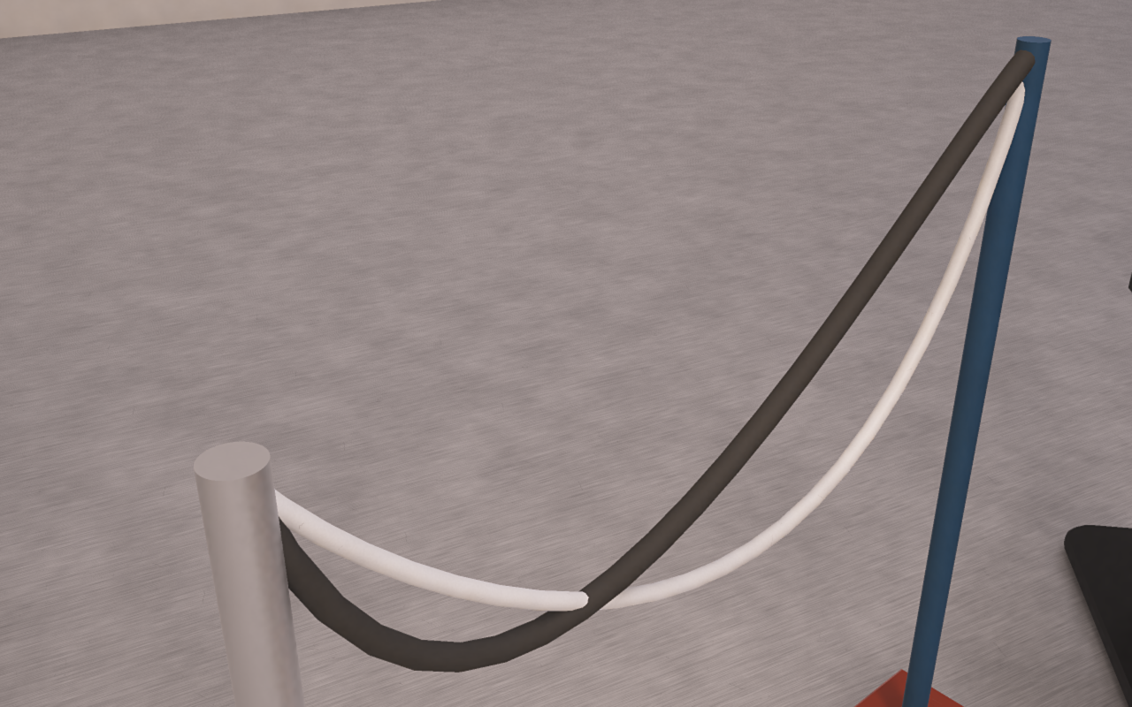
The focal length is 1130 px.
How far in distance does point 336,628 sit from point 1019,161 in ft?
1.23

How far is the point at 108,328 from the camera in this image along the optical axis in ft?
4.04

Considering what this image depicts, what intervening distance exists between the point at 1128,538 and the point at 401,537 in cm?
55.9

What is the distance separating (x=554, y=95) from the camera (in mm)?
2159

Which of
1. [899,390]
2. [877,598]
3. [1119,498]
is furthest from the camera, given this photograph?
[1119,498]

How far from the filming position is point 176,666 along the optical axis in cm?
75.7

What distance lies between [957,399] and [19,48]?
8.347ft

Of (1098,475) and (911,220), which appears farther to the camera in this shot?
(1098,475)

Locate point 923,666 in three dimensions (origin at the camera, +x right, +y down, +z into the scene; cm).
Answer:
(20.7, 18.1, 65.7)

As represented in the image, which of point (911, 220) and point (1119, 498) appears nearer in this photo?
point (911, 220)

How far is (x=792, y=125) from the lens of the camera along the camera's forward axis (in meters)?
1.96

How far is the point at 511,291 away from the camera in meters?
1.32

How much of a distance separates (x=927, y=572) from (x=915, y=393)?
0.49m

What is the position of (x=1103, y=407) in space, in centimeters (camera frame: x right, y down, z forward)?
(50.6, 5.1, 106.9)

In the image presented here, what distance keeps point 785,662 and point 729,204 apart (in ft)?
3.06

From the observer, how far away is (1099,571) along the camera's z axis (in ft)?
2.73

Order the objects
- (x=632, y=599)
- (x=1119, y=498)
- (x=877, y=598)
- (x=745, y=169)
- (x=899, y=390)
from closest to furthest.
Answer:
(x=632, y=599), (x=899, y=390), (x=877, y=598), (x=1119, y=498), (x=745, y=169)

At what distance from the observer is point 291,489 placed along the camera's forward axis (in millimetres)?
949

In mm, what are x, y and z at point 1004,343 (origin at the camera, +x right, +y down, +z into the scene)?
(461, -11, 1193)

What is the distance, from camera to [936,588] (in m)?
0.63

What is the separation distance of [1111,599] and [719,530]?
0.28 metres

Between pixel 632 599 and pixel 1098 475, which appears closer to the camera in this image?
pixel 632 599

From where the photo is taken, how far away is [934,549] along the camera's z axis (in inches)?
24.54
